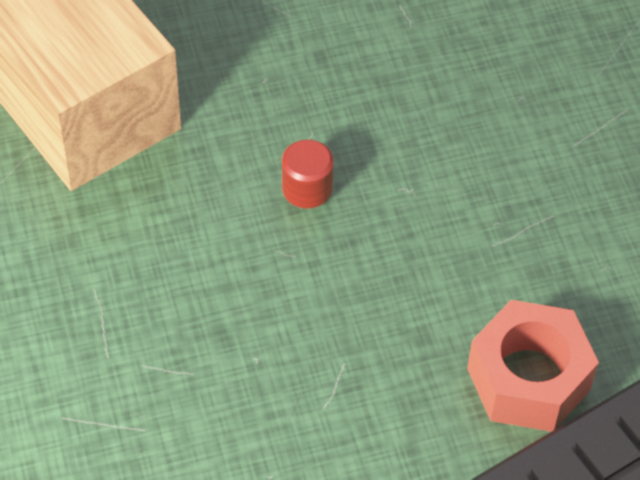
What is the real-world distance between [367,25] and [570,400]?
0.627ft

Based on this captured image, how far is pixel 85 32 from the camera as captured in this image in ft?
2.298

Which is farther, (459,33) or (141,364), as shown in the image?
(459,33)

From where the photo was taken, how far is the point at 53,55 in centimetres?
69.4

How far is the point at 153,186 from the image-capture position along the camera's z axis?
723mm

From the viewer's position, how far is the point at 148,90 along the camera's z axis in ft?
2.312

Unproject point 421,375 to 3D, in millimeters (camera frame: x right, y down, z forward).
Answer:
(36, 49, 680)

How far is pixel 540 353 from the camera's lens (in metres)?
0.686

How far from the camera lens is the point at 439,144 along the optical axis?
73.6cm

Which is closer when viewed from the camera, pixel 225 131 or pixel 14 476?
pixel 14 476

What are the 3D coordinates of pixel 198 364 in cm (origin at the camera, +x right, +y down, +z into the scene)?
(-4.4, 4.5, 68.1)

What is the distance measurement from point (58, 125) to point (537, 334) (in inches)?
7.42

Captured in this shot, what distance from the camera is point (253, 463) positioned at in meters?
0.660

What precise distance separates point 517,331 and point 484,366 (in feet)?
0.073

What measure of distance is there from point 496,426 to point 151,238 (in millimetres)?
148

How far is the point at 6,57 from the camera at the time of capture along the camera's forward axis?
2.298 feet

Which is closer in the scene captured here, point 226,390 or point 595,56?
point 226,390
